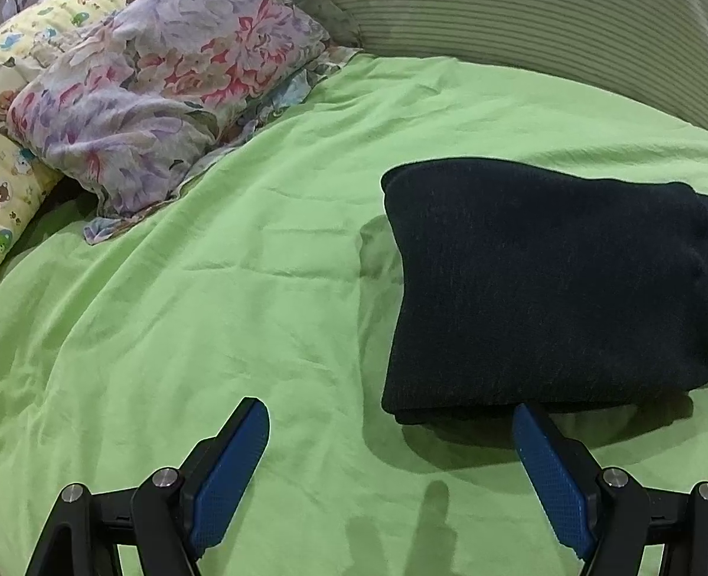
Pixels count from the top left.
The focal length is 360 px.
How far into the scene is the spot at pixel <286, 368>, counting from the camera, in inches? 8.0in.
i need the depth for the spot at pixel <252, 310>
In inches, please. 9.0in.
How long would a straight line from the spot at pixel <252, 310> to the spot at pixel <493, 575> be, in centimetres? 20.3cm.
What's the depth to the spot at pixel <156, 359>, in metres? 0.211m.
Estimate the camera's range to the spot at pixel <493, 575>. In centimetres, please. 12.0cm.
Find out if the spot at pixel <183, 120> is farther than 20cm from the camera Yes.
